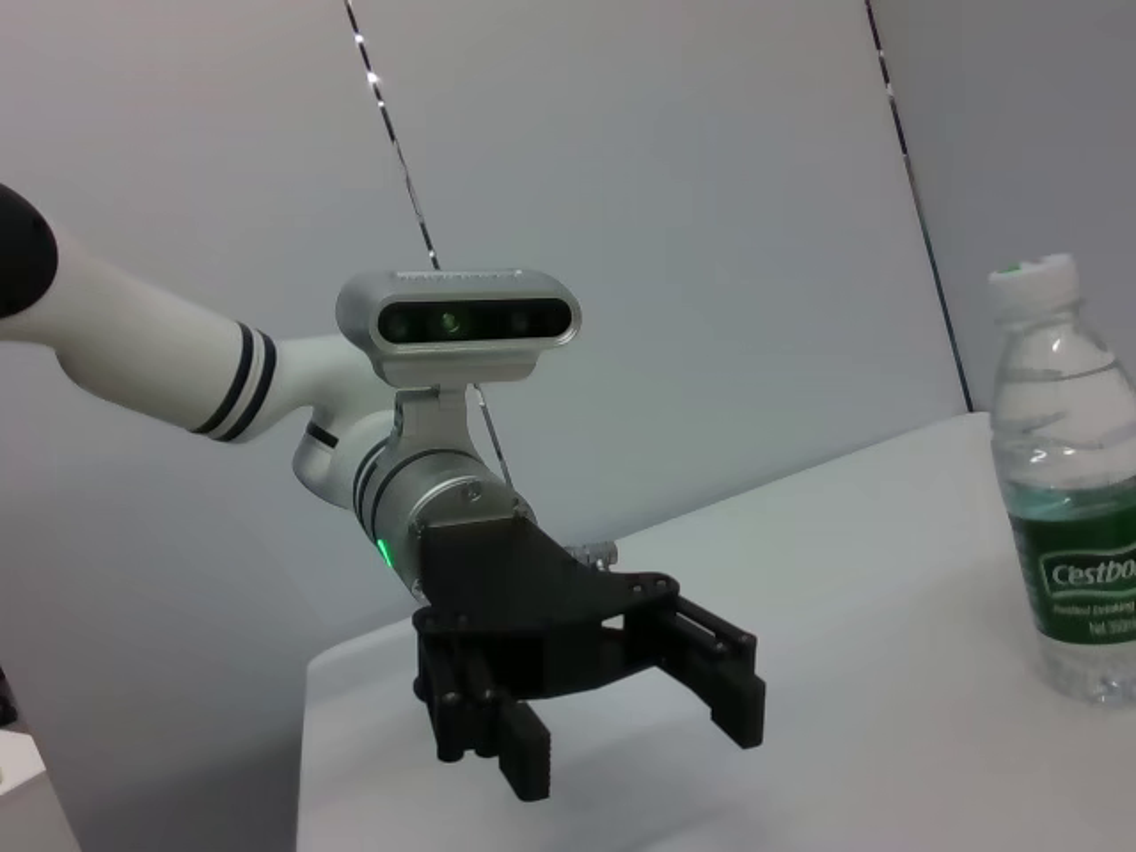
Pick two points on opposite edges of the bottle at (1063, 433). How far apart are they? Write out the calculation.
Real size: about 17.7 cm
Opposite edges: (1063, 256), (1063, 691)
Apparent size = 691 - 256 = 435 px
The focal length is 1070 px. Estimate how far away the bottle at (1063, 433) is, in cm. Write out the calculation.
Distance = focal length * real size / apparent size = 1070 * 17.7 / 435 = 43.5 cm
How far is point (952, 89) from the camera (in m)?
0.81
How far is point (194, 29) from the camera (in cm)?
76.2
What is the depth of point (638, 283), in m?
0.86
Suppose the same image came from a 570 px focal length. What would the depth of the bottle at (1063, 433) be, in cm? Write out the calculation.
Distance = focal length * real size / apparent size = 570 * 17.7 / 435 = 23.2 cm
